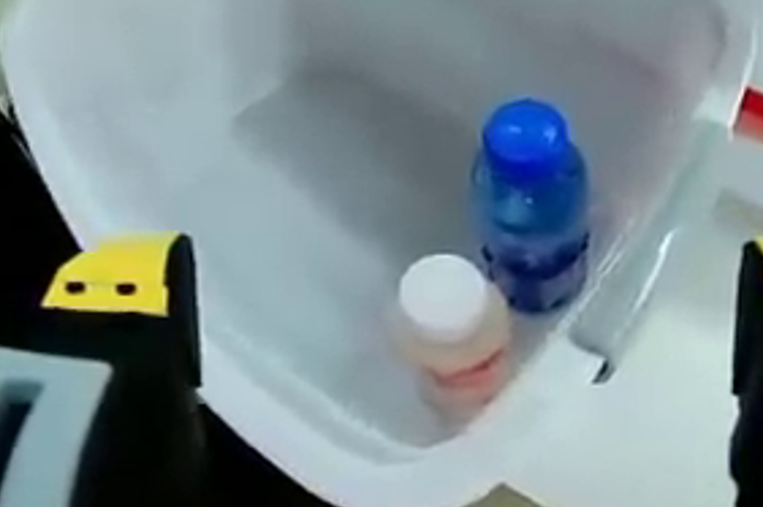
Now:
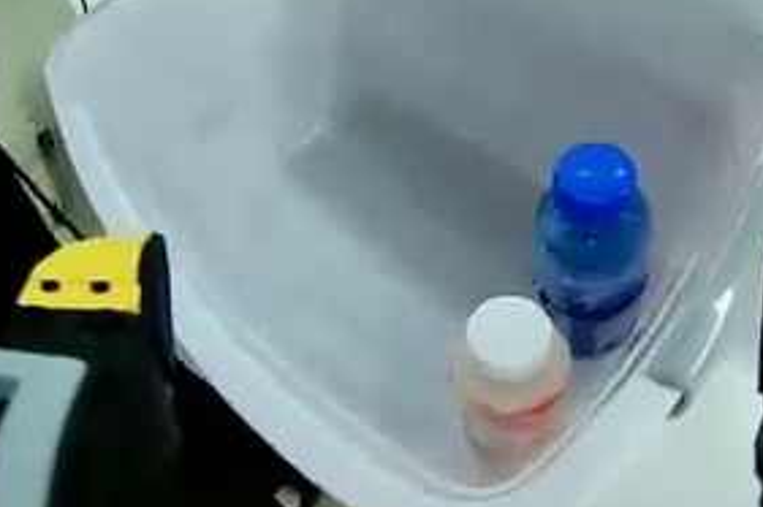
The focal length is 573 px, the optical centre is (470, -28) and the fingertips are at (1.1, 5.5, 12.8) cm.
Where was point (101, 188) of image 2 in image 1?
[49, 153]
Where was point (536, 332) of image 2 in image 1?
[469, 291]
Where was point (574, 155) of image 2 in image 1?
[504, 114]
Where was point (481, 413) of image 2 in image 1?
[427, 372]
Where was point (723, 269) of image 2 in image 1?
[656, 225]
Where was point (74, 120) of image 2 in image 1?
[25, 85]
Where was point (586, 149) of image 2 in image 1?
[517, 107]
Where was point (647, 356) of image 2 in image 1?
[573, 317]
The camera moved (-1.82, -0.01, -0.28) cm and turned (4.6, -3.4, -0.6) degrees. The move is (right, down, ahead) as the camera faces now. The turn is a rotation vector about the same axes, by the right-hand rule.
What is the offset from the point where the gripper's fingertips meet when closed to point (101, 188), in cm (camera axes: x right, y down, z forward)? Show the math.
Same point in image 1: (49, 153)
Lens distortion: too large to triangulate
Depth ≈ 22.2 cm
Right of the camera ≈ -17.9 cm
Down from the camera ≈ 10.6 cm
From the fingertips = (right, down, depth) − fingertips = (-17.9, 10.6, 22.2) − (1.1, 5.5, 12.8) = (-19.0, 5.1, 9.4) cm
Between the fingers? no
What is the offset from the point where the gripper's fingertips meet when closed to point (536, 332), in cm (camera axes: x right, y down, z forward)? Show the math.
Same point in image 1: (469, 291)
Lens distortion: too large to triangulate
Depth ≈ 21.5 cm
Right of the camera ≈ 2.9 cm
Down from the camera ≈ 15.9 cm
From the fingertips = (right, down, depth) − fingertips = (2.9, 15.9, 21.5) − (1.1, 5.5, 12.8) = (1.8, 10.4, 8.7) cm
Between the fingers? no
